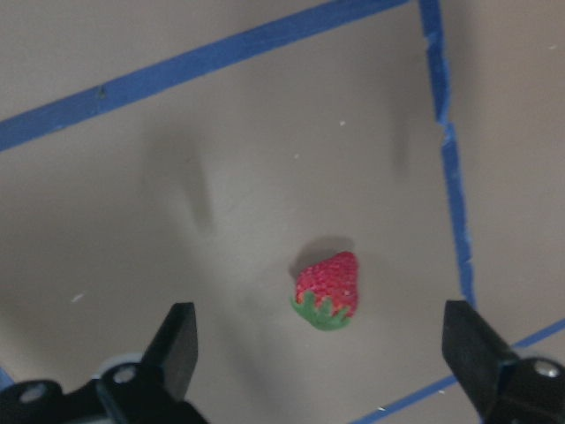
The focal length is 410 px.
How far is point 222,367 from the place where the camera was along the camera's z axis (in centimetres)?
22.1

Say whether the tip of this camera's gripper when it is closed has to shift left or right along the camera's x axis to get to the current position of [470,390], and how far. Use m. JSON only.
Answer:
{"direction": "right", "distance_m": 0.042}

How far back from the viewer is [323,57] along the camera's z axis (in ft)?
0.565

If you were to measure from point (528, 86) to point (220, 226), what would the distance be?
0.168 m

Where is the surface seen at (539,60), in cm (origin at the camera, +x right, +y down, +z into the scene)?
(12.4, -7.4, 20.3)

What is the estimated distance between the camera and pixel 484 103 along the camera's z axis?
20.3cm

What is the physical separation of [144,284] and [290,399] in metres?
0.116

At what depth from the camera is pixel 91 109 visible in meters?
0.155

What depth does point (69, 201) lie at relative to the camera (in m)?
0.166

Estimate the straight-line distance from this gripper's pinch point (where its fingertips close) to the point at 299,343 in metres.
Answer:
0.078

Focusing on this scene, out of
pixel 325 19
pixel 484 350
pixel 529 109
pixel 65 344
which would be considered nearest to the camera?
pixel 484 350

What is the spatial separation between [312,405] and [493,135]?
0.185 meters

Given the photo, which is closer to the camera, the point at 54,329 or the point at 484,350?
the point at 484,350

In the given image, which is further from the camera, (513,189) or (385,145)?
(513,189)

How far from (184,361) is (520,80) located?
7.86 inches

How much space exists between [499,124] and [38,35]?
0.206 meters

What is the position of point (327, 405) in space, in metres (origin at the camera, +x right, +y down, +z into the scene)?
(0.023, 0.121, 0.255)

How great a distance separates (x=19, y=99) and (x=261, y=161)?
0.306 ft

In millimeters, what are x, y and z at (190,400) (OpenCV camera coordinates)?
(-54, 103, 223)

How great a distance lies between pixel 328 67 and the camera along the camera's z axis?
0.573 feet

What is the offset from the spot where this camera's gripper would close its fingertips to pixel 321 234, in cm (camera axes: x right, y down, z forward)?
(0.5, -2.7, 4.6)

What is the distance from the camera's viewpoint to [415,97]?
19.1 cm

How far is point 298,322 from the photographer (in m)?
0.223

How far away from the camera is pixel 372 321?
0.237m

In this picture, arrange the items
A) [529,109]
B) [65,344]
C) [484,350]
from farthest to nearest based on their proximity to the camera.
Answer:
[529,109]
[65,344]
[484,350]

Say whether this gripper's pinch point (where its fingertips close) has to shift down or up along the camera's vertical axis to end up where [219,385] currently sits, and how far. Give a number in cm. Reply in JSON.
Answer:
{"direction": "down", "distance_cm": 5.7}

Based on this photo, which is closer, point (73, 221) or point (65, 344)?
point (73, 221)
